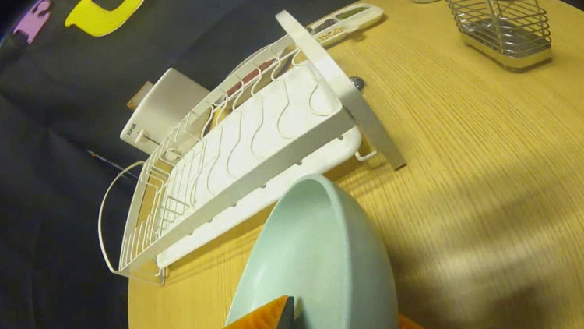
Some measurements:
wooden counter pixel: (522, 166)
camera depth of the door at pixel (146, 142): Door not visible
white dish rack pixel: (241, 150)
